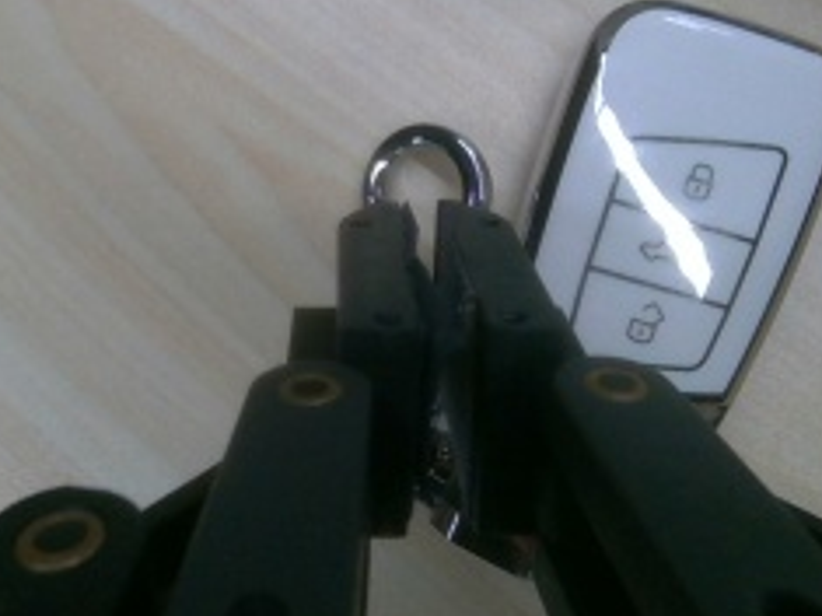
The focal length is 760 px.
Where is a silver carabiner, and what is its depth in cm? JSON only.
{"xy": [417, 134], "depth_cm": 13.2}
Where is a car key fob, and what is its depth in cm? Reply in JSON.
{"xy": [697, 138], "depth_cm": 12.3}
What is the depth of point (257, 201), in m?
0.136
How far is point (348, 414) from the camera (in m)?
0.067
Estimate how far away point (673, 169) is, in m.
0.123
